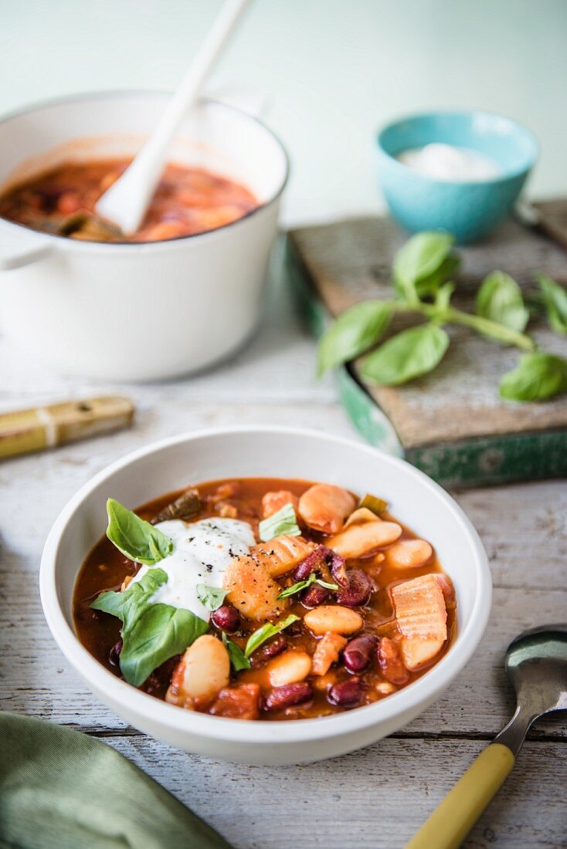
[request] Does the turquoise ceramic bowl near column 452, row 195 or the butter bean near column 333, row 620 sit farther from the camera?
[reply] turquoise ceramic bowl
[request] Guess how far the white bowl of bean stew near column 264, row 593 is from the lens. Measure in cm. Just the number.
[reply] 51.2
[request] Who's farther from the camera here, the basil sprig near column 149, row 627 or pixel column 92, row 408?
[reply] pixel column 92, row 408
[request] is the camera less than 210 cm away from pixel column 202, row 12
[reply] Yes
